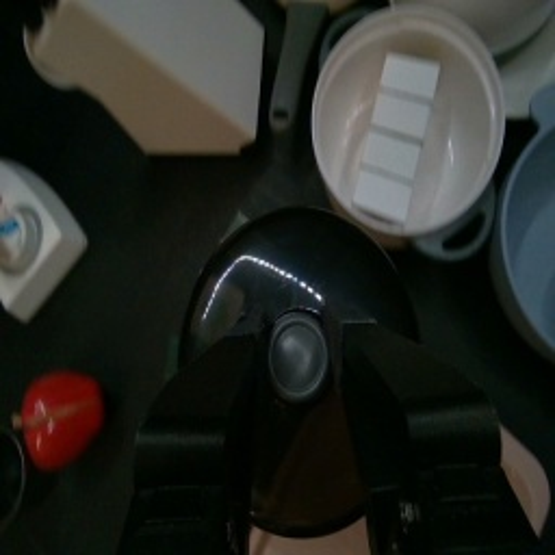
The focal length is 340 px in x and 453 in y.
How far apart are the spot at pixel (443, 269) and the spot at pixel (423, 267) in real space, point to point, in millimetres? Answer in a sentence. Between the spot at pixel (443, 269) and the spot at pixel (423, 267), the distance is 16 mm.
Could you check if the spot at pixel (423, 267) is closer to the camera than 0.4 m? yes
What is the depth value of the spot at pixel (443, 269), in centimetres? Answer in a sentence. Looking through the camera, the spot at pixel (443, 269) is about 30.2 cm away.
